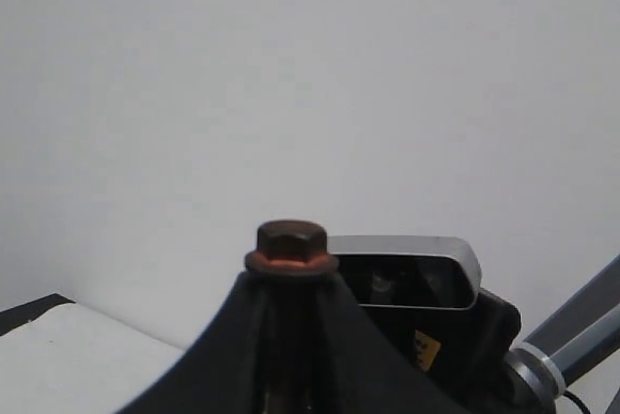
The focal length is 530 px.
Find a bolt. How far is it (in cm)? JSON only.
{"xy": [291, 246], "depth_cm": 10.6}
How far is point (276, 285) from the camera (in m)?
0.102
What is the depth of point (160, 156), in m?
0.754
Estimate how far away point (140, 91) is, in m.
0.744
